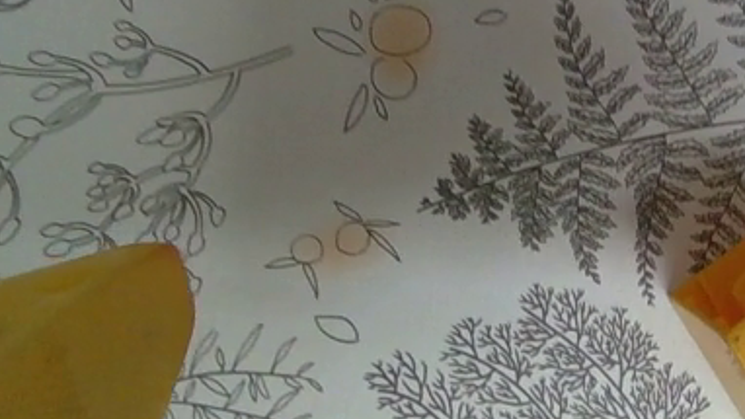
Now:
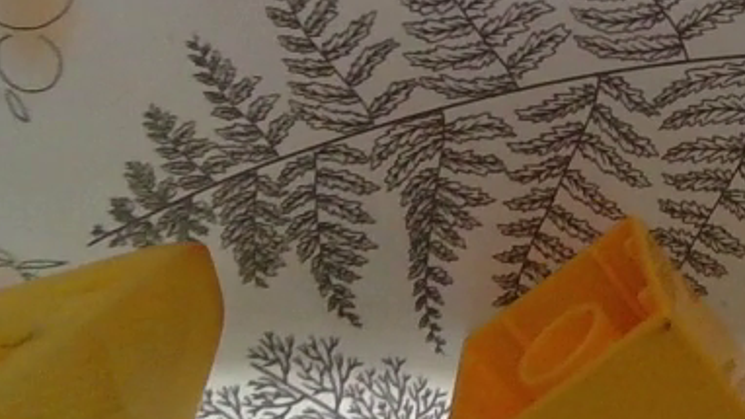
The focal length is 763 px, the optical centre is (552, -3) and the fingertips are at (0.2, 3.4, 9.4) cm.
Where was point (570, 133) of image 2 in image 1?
[742, 156]
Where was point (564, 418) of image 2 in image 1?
out of view
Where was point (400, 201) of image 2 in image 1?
[633, 195]
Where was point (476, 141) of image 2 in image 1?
[684, 157]
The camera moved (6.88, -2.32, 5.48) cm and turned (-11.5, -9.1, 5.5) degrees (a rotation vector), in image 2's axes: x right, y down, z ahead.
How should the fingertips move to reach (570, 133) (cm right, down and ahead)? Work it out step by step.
Match in image 1: (742, 156)
Lens distortion: small
Without the rotation = (742, 156) rotated by (11.5, 9.1, -5.5) degrees = (880, -21)
Disparity in x = 880 − 570 = 310 px
Pixels from centre = 880 − 552 = 328 px
Depth = (focal length × move right − pixels from centre × move ahead) ÷ disparity = (763 × 6.88 − 328 × 5.48) ÷ 310 = (5249.44 − 1797.44) ÷ 310 = 3452 ÷ 310 = 11.1 cm
Right of the camera = (x − centre x) × depth ÷ focal length = (570 − 552) × 11.1 ÷ 763 = 0.3 cm
Down from the camera = (y − centre y) × depth ÷ focal length = (133 − (-3)) × 11.1 ÷ 763 = 2.0 cm
From the fingertips = (right, down, depth) − fingertips = (0.3, 2.0, 11.1) − (0.2, 3.4, 9.4) = (0.1, -1.4, 1.7) cm
Between the fingers? no
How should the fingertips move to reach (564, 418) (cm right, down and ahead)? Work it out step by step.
Match in image 1: out of view, so can't triangulate
Depth by eye ≈ 8.4 cm
Right of the camera = (x − centre x) × depth ÷ focal length = (564 − 552) × 8.4 ÷ 763 = 0.1 cm
Down from the camera = (y − centre y) × depth ÷ focal length = (418 − (-3)) × 8.4 ÷ 763 = 4.6 cm
From the fingertips = (right, down, depth) − fingertips = (0.1, 4.6, 8.4) − (0.2, 3.4, 9.4) = (-0.1, 1.2, -1.0) cm
Between the fingers? yes
